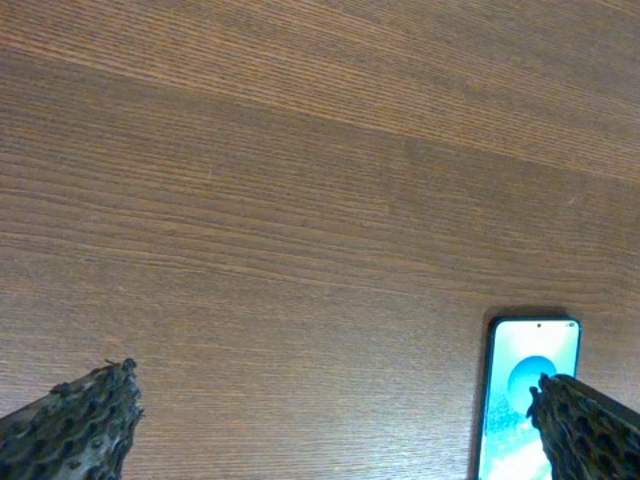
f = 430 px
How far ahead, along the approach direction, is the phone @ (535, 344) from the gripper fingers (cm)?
18.1 centimeters

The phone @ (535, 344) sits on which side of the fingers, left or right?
right

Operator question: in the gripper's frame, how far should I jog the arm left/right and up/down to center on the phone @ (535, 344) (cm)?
right 14.0 centimeters; down 13.6 centimeters

